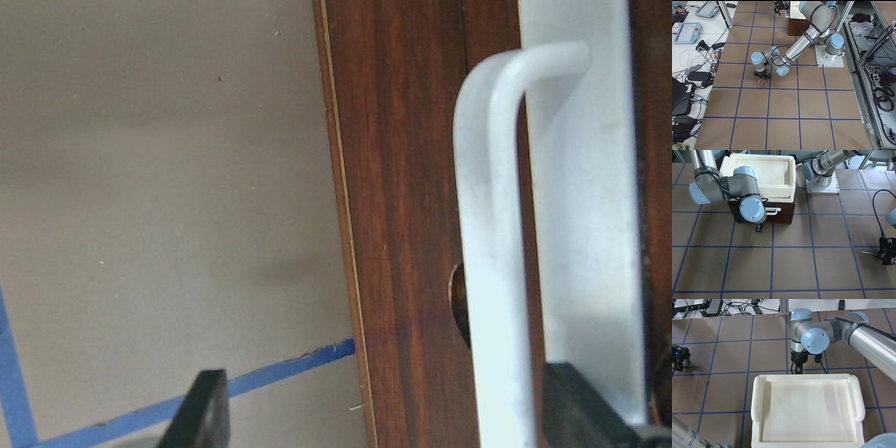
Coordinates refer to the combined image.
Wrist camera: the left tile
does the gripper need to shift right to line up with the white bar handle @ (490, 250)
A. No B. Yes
B.
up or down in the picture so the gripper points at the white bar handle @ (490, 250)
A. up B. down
A.
